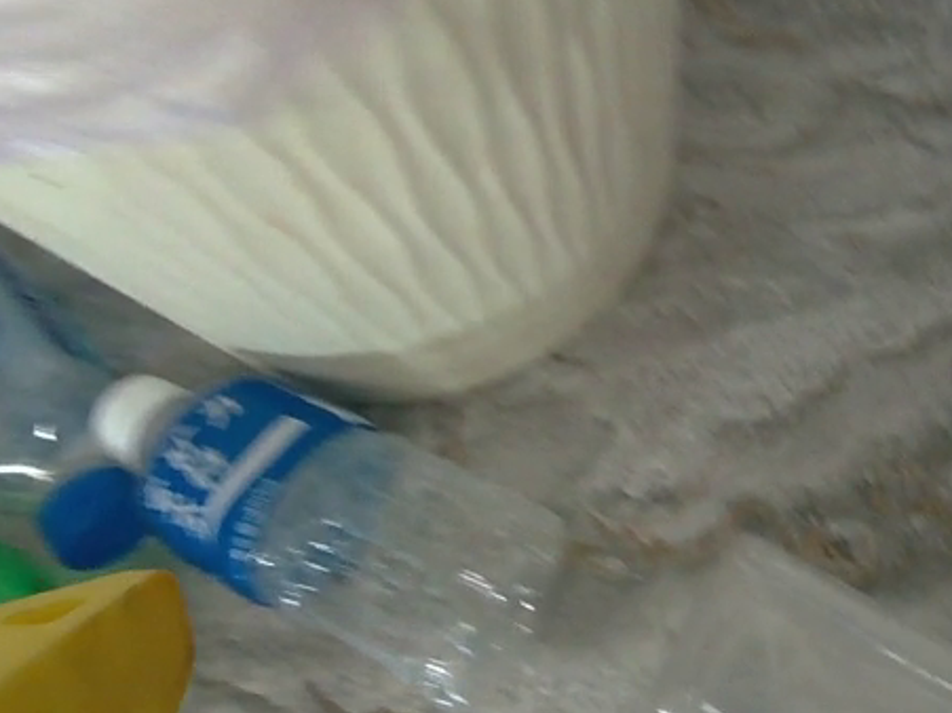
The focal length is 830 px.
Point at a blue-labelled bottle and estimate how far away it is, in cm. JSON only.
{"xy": [338, 526], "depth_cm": 22.7}
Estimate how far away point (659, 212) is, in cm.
32.0
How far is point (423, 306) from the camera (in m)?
0.238
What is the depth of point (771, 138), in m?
0.338
